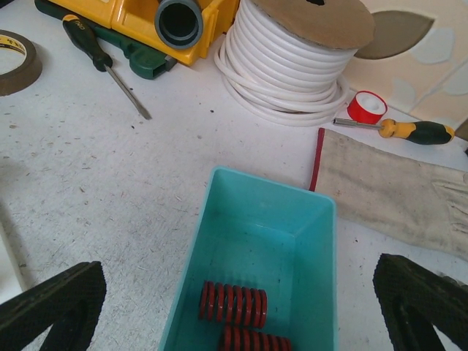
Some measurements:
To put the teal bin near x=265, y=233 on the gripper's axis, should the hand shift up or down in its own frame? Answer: Down.
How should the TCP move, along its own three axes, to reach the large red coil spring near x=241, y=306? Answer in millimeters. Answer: 5 millimeters right, 116 millimeters down and 78 millimeters forward.
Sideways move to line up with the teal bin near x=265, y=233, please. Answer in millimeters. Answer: 30 millimeters right.
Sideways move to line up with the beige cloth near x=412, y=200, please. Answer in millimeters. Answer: 203 millimeters right.
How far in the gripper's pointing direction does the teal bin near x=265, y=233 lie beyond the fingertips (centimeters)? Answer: 15.8 centimeters.
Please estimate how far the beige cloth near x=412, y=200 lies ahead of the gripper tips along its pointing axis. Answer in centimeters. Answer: 20.9 centimeters.
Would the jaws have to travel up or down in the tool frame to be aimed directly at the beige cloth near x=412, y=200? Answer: Down.
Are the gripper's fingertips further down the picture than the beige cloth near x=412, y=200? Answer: Yes.
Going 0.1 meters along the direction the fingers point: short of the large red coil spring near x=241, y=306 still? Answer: No.
